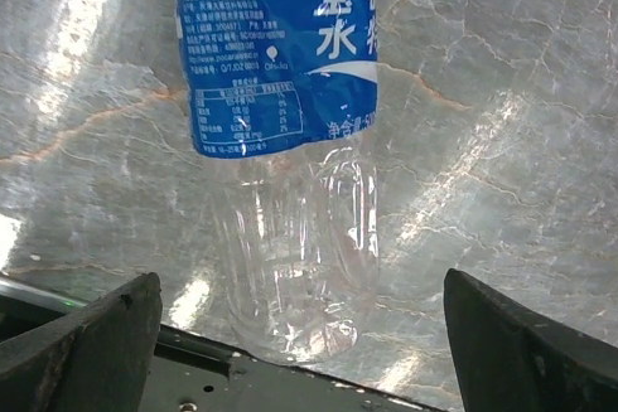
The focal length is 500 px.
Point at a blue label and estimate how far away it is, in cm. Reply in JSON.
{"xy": [276, 11], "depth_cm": 14.7}
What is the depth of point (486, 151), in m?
0.25
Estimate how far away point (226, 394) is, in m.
0.31
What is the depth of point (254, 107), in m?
0.15
